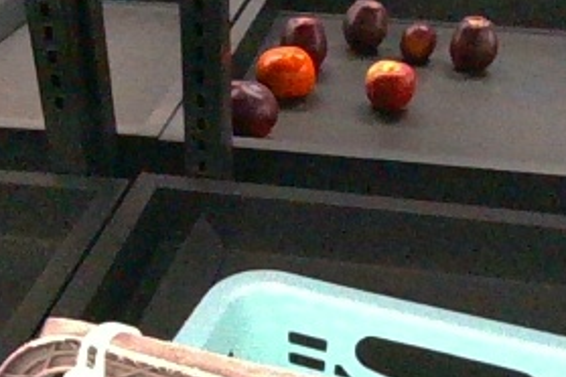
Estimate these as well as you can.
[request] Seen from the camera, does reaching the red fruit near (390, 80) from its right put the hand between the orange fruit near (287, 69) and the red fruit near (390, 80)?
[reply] No.
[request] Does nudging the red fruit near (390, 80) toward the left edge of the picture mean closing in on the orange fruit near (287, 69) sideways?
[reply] Yes.
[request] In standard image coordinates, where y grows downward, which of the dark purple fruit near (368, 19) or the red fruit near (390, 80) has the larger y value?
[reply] The red fruit.
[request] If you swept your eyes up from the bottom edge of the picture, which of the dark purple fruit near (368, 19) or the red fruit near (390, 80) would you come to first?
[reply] The red fruit.
